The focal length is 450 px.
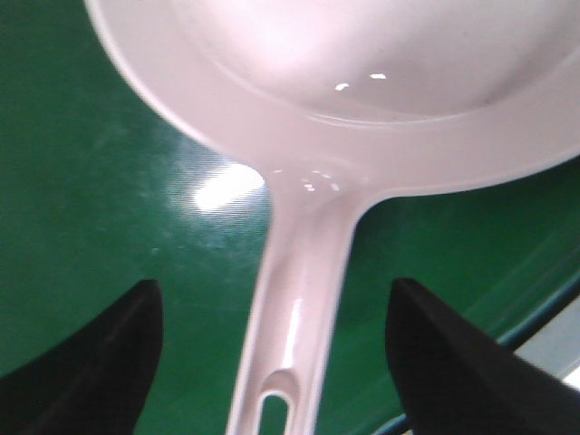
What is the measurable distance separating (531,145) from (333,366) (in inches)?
6.35

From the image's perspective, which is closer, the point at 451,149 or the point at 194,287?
the point at 451,149

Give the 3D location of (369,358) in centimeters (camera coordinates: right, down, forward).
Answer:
(5.1, 8.8, 24.5)

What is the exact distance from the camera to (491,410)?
7.7cm

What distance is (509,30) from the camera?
186 mm

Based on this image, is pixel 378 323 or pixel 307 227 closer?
pixel 307 227

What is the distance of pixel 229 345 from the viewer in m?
0.26

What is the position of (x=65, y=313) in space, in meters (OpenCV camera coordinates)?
(-0.131, 0.072, 0.282)

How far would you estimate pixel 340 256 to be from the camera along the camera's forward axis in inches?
5.99

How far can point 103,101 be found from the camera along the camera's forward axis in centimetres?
23.5

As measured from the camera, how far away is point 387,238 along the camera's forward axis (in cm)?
22.4

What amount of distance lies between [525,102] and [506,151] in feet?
0.16

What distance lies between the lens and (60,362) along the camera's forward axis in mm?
81

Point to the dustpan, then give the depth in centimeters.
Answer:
(299,307), 15.6 centimeters

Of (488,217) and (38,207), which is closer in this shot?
(488,217)

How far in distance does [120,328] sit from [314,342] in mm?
80

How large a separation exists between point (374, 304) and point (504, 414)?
16.5cm

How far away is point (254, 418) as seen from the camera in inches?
6.14
